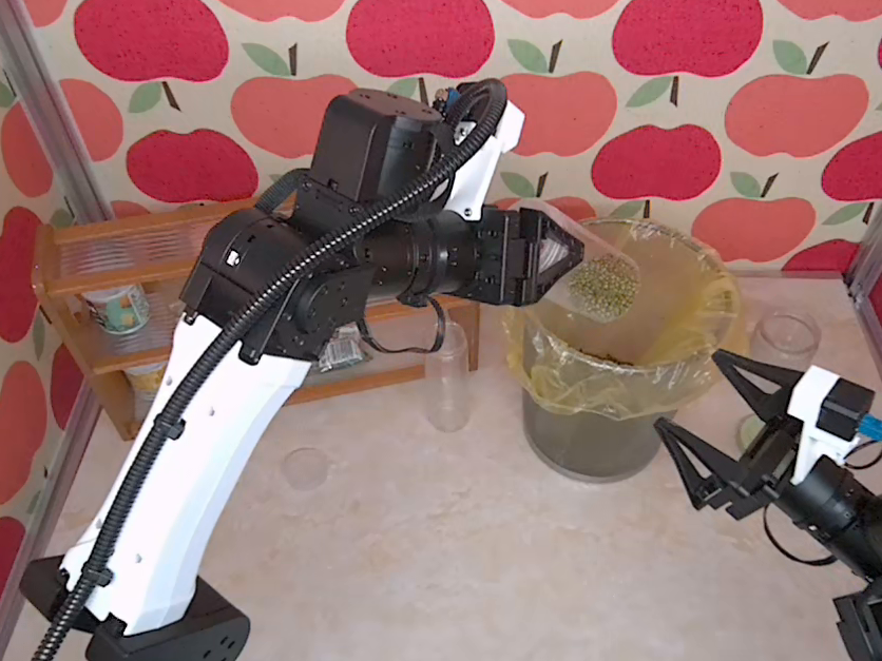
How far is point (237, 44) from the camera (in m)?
0.982
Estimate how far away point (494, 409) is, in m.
1.073
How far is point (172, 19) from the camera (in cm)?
95.2
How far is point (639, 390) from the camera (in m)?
0.783
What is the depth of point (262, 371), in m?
0.410
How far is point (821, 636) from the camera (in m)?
0.870
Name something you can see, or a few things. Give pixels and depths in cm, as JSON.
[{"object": "green white cup", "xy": [122, 310], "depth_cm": 92.8}]
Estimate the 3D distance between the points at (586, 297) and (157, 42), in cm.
67.3
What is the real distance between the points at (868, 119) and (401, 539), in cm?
84.7
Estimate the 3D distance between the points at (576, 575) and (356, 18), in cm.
73.3
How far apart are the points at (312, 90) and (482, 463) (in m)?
0.541
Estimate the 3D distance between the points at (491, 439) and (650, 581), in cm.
27.2
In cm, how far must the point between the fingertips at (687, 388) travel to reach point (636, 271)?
10.7
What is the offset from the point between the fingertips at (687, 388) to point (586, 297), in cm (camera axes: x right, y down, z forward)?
-8.0, -7.7, 2.2
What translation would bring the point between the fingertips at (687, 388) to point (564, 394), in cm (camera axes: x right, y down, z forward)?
-7.5, 1.6, 18.4
